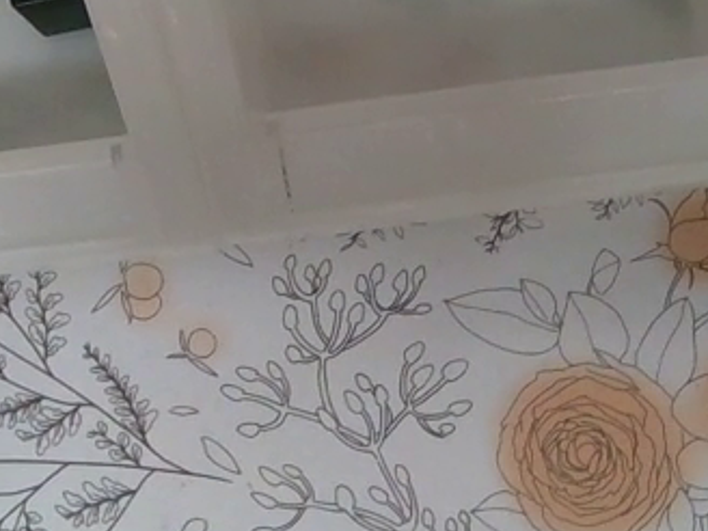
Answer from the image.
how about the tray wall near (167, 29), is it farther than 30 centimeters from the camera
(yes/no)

No.

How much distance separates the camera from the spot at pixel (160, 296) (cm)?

19.7 centimeters.

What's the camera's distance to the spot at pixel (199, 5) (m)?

0.130 meters.

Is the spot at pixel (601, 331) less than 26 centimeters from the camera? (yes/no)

Yes.

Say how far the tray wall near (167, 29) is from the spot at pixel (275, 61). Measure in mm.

68 millimeters.

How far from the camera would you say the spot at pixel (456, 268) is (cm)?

19.5 centimeters.

